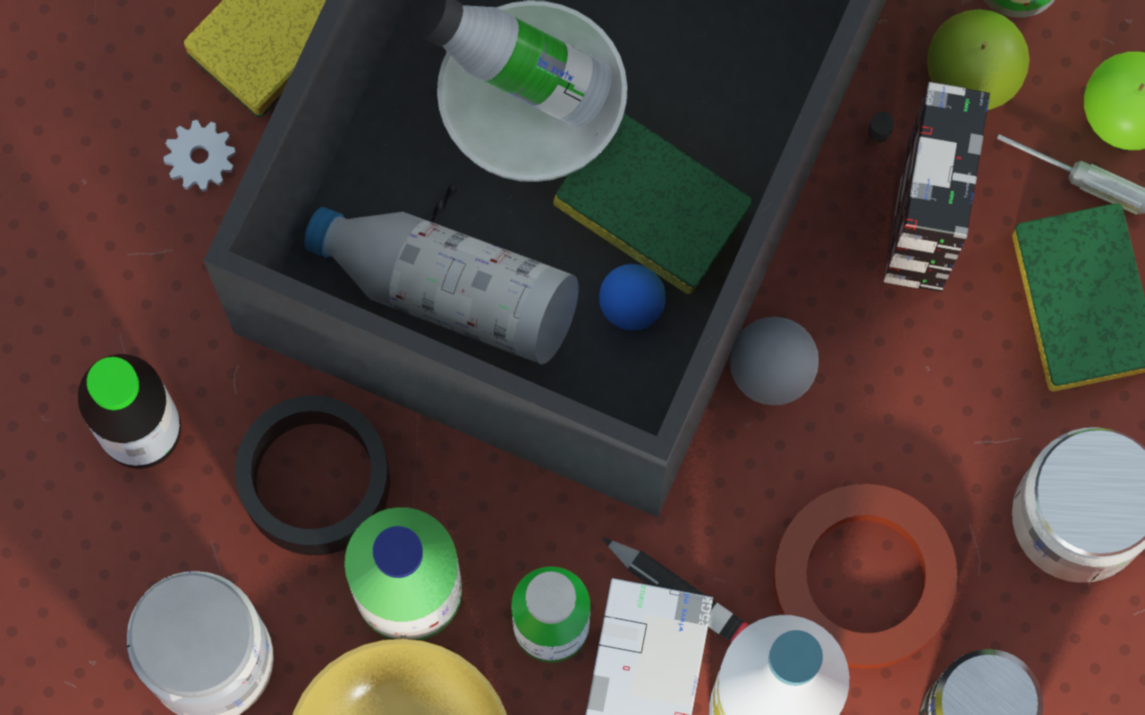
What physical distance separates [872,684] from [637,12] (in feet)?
1.535

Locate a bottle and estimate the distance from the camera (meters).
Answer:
(403, 574), 2.370 meters

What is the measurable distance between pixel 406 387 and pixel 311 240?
130 millimetres

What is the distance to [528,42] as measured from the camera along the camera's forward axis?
2.483 m

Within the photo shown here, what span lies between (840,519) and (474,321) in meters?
0.266

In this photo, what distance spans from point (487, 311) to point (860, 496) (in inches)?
10.52

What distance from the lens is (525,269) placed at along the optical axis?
98.33 inches

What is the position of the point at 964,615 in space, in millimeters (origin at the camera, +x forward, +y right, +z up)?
(2540, 251, -165)

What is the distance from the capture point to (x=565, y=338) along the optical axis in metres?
2.570

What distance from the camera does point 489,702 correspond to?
2.502 meters

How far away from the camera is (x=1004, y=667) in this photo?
7.911 ft

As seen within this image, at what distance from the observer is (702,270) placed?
2.525 meters

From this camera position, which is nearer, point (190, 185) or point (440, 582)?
point (440, 582)

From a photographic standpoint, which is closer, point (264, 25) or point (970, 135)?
point (970, 135)

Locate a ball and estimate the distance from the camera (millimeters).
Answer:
(774, 360), 2514 millimeters

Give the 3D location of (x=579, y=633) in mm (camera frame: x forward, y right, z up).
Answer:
(2443, 4, -170)

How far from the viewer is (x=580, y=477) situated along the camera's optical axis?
2.530m

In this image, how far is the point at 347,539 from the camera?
2.515 m
